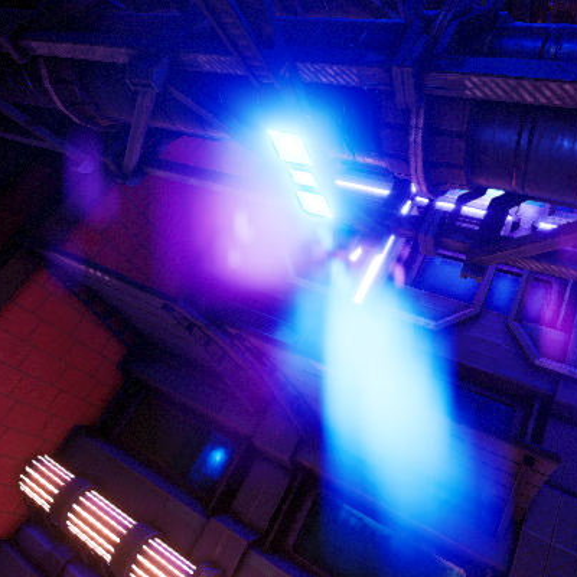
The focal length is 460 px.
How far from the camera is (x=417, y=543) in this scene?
840 cm

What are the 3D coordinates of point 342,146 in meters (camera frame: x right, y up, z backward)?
(0.53, 1.38, -4.31)

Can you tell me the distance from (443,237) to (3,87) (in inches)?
272

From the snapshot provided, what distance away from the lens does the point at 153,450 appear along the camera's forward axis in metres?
11.3

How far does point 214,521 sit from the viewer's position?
916 centimetres

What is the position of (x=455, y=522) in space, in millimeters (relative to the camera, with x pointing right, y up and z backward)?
(2847, -3919, -7883)

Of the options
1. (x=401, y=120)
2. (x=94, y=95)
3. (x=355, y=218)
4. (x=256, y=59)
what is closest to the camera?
(x=256, y=59)

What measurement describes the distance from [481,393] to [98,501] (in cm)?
786

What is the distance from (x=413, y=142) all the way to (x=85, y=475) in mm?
10266

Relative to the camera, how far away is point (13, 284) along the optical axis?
8957mm

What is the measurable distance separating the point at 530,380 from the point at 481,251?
5.60 meters

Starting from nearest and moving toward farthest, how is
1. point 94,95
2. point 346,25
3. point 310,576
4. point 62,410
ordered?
point 346,25, point 94,95, point 310,576, point 62,410

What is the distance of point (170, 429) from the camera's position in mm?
11401

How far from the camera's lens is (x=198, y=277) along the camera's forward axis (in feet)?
41.9

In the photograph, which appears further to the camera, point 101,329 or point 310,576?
point 101,329

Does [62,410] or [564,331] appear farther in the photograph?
[62,410]

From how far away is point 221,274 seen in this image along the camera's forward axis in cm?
1237

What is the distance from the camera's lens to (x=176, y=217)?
38.9ft

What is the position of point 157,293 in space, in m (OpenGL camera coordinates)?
(-1.85, -0.04, -6.91)

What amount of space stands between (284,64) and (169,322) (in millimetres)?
7160

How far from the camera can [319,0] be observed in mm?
5965

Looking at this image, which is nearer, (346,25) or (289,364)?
(346,25)

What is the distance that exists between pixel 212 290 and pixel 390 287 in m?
4.99
